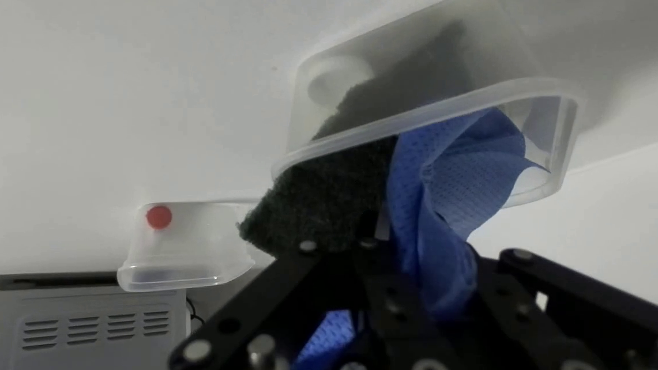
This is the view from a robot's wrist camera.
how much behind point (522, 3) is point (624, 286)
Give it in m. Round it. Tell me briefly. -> The distance from the camera to point (624, 286) exceeds that to point (522, 3) by 0.21 meters.
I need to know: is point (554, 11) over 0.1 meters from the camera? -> Yes.
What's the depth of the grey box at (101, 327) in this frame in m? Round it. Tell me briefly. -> The camera sees the grey box at (101, 327) at a depth of 0.65 meters.
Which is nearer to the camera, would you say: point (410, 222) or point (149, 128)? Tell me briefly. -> Of the two, point (410, 222) and point (149, 128), the one nearest the camera is point (410, 222).
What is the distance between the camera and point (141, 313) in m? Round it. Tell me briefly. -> The camera sees point (141, 313) at a depth of 0.70 meters.
